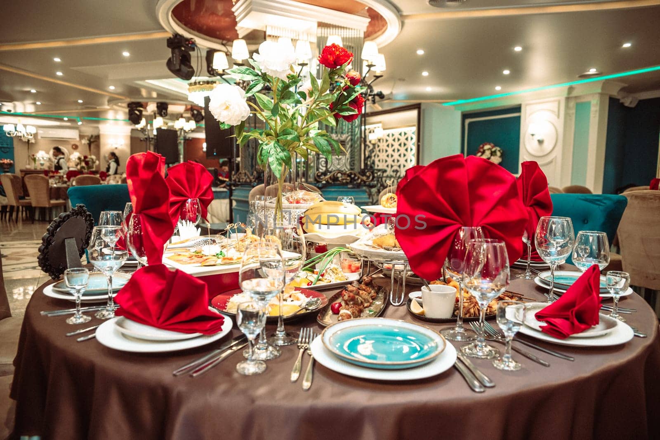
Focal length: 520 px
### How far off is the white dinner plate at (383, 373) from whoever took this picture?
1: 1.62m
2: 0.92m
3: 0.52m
2

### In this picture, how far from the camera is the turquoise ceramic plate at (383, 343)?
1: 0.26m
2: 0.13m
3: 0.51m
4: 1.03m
4

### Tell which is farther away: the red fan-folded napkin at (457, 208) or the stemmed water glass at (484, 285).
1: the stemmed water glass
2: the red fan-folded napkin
2

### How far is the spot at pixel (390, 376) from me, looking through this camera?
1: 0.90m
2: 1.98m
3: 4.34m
1

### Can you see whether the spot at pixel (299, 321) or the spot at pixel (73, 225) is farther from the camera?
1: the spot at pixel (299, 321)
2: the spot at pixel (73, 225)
2

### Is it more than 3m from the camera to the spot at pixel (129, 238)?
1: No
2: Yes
1

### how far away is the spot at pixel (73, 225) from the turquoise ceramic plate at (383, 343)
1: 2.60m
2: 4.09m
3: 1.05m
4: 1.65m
3

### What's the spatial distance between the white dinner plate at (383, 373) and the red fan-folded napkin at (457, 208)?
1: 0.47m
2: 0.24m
1

